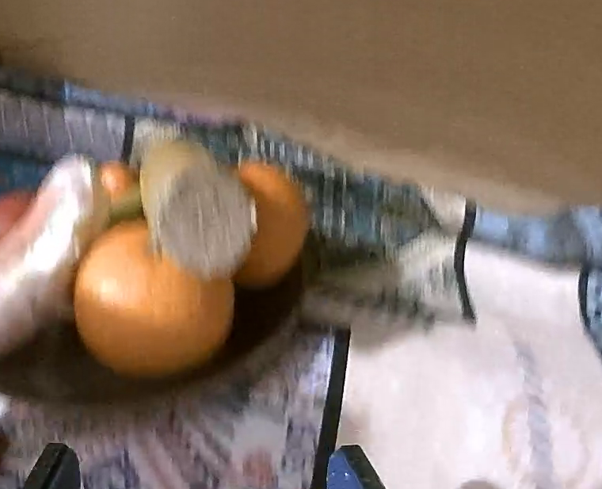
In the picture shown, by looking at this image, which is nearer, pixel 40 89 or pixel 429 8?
pixel 429 8

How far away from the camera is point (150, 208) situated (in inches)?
6.28

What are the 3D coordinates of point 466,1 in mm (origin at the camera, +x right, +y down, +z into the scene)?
(106, -150, 263)

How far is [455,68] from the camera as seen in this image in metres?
0.288

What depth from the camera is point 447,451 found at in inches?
7.59

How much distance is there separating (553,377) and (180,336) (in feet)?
0.651

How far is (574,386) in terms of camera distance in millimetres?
234

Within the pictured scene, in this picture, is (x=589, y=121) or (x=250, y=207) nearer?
(x=250, y=207)

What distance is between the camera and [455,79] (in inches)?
11.54

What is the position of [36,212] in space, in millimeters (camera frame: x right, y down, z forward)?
(-114, -18, 193)

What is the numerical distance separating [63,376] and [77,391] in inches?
0.61

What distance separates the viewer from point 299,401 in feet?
0.673

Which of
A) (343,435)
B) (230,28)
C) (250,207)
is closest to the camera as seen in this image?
(250,207)

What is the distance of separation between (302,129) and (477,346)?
0.594ft

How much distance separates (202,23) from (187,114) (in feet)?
0.219

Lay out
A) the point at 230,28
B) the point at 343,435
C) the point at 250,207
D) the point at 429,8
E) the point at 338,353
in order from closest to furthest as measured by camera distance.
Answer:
1. the point at 250,207
2. the point at 343,435
3. the point at 338,353
4. the point at 429,8
5. the point at 230,28

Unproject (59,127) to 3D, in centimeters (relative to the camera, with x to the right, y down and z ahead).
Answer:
(-17.2, -9.3, 32.4)

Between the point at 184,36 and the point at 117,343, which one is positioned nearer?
the point at 117,343

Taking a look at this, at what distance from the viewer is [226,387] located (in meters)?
0.204

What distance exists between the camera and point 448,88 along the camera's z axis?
29.7 cm

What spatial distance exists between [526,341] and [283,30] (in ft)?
0.777

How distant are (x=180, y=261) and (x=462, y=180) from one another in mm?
237

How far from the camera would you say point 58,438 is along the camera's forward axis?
17.0cm
